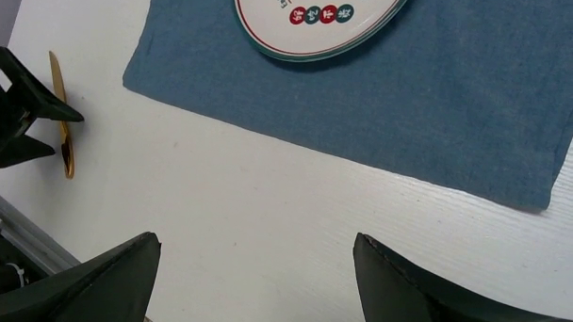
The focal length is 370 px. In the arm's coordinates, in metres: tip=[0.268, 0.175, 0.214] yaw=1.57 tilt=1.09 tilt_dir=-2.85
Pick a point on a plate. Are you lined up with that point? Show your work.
Plate: pixel (328, 7)
Going straight down, the gripper lands at: (371, 246)
Offset right in the image ≈ -0.032 m
Offset up in the image ≈ 0.229 m
Image right, in the arm's axes = (cos(yaw), sin(yaw)) = (cos(1.57), sin(1.57)) = (0.001, 1.000)
Image up, in the arm's axes = (-sin(yaw), cos(yaw)) = (-1.000, 0.001)
Move = offset right × image right + offset up × image up = -0.032 × (0.001, 1.000) + 0.229 × (-1.000, 0.001) = (-0.229, -0.032) m
Goal = tip + move = (0.268, 0.175) + (-0.229, -0.032) = (0.039, 0.143) m
Length of the move = √((-0.229)² + (-0.032)²) = 0.231 m
Lined up (within 0.02 m)? 0.231 ≥ 0.02, so no
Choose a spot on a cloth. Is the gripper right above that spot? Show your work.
Cloth: pixel (460, 109)
Going straight down, the gripper lands at: (371, 246)
Offset right in the image ≈ 0.076 m
Offset up in the image ≈ 0.110 m
Image right, in the arm's axes = (cos(yaw), sin(yaw)) = (cos(1.57), sin(1.57)) = (0.001, 1.000)
Image up, in the arm's axes = (-sin(yaw), cos(yaw)) = (-1.000, 0.001)
Move = offset right × image right + offset up × image up = 0.076 × (0.001, 1.000) + 0.110 × (-1.000, 0.001) = (-0.110, 0.076) m
Goal = tip + move = (0.268, 0.175) + (-0.110, 0.076) = (0.158, 0.251) m
Length of the move = √((-0.110)² + 0.076²) = 0.134 m
Lined up (within 0.02 m)? 0.134 ≥ 0.02, so no
